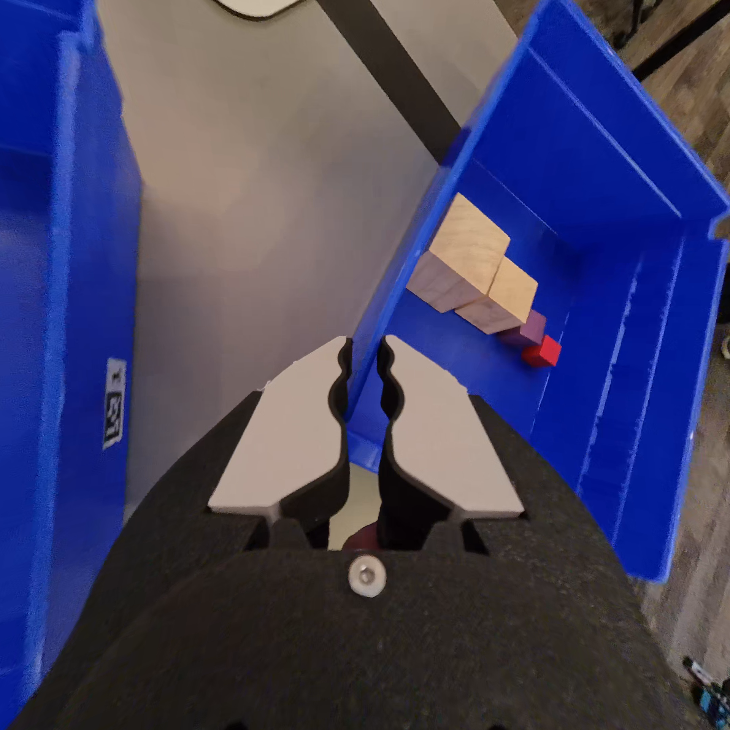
Which is closer: the blue bin @ (592,197), pixel (557,678)? -> Going with pixel (557,678).
Which has the lower depth value, pixel (153,399) or the cubes @ (486,284)? -> The closer one is pixel (153,399).
Taking depth into account, what's the distance between the cubes @ (486,284) and pixel (540,372)? -> 0.12 m
How far is pixel (540,372) from where the picture was taken? -> Roughly 0.29 m from the viewpoint.
closer to camera: pixel (396,529) or pixel (376,195)? -> Pixel (396,529), I think.
